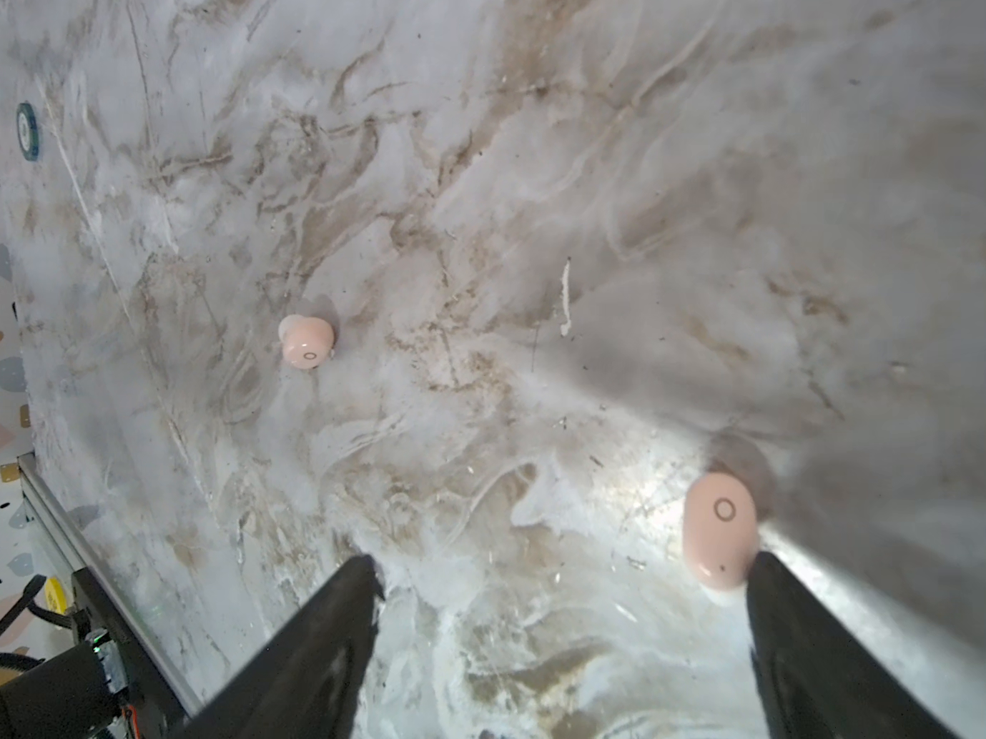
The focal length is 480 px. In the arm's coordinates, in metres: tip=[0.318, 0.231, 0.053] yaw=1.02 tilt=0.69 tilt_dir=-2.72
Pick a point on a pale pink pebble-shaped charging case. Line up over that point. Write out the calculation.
Pale pink pebble-shaped charging case: at (722, 514)
Going straight down, the gripper lands at: (635, 502)
Error right in the image ≈ 0.024 m
Error up in the image ≈ 0.007 m (measured parallel to the ground, though from here the point appears below the landing spot)
Image right, in the arm's axes = (cos(yaw), sin(yaw)) = (cos(1.02), sin(1.02)) = (0.523, 0.852)
Image up, in the arm's axes = (-sin(yaw), cos(yaw)) = (-0.852, 0.523)
Move = error right · image right + error up · image up = 0.024 · (0.523, 0.852) + 0.007 · (-0.852, 0.523) = (0.007, 0.024) m
Goal = tip + move = (0.318, 0.231) + (0.007, 0.024) = (0.325, 0.255) m
Length of the move = √(0.007² + 0.024²) = 0.025 m
Lined up already (within 0.02 m)? 0.025 ≥ 0.02, so no
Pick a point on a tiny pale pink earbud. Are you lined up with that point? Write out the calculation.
Tiny pale pink earbud: at (307, 335)
Going straight down, the gripper lands at: (635, 502)
Error right in the image ≈ -0.125 m
Error up in the image ≈ 0.032 m
Image right, in the arm's axes = (cos(yaw), sin(yaw)) = (cos(1.02), sin(1.02)) = (0.523, 0.852)
Image up, in the arm's axes = (-sin(yaw), cos(yaw)) = (-0.852, 0.523)
Move = error right · image right + error up · image up = -0.125 · (0.523, 0.852) + 0.032 · (-0.852, 0.523) = (-0.093, -0.090) m
Goal = tip + move = (0.318, 0.231) + (-0.093, -0.090) = (0.225, 0.141) m
Length of the move = √((-0.093)² + (-0.090)²) = 0.129 m
Lined up (within 0.02 m)? 0.129 ≥ 0.02, so no
